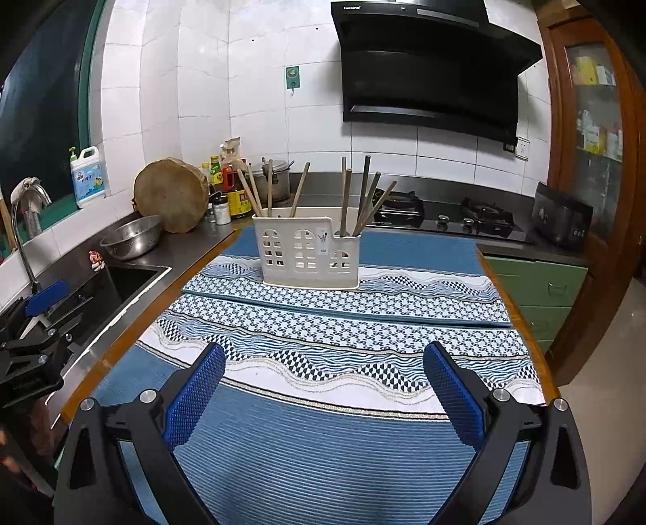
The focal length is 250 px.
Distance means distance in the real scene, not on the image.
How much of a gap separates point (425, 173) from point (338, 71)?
680mm

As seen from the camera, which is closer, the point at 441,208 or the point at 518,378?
the point at 518,378

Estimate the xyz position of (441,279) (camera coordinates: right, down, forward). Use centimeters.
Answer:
(25.6, 1.0, 48.8)

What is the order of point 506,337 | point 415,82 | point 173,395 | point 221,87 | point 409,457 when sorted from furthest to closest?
point 221,87 > point 415,82 > point 506,337 > point 409,457 > point 173,395

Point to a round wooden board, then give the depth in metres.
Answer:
(171, 194), 0.786 metres

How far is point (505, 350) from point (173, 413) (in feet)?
1.416

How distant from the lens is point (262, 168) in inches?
40.24

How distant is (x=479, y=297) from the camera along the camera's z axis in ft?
1.405

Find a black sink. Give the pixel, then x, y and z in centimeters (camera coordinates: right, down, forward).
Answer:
[121,278], at (-62.7, 1.1, 59.1)

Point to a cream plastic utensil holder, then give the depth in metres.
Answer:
[309,254], 0.444 metres

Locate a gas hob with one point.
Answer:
(444, 214)

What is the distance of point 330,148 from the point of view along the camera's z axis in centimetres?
113.7

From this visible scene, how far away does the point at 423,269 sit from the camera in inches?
20.66

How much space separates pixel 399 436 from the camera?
0.228 m

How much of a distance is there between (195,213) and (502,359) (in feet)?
3.226

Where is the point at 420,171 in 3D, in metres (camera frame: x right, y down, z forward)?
(0.499, -0.523, 1.106)

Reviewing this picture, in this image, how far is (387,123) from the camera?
3.341 feet

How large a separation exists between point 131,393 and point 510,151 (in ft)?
5.456

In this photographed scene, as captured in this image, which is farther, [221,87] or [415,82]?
[221,87]

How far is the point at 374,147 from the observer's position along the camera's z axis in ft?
3.594

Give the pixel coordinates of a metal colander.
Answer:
(131, 236)

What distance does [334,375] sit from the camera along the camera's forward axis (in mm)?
313
